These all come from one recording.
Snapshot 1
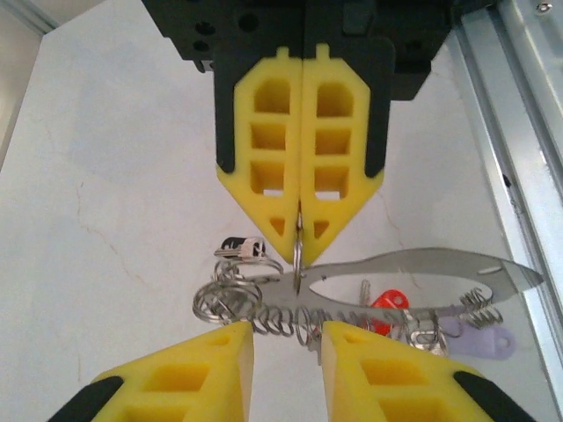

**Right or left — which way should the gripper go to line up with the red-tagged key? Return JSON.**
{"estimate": "right"}

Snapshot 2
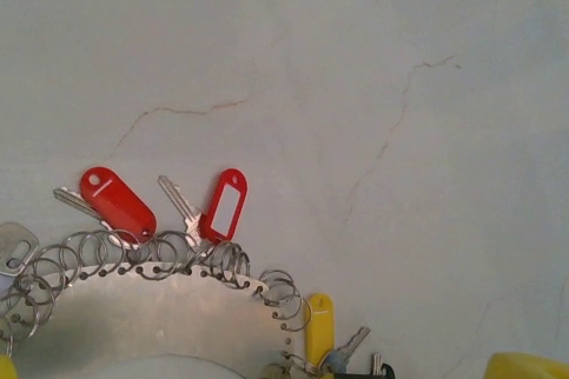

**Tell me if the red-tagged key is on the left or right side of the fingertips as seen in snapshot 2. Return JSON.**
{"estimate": "left"}

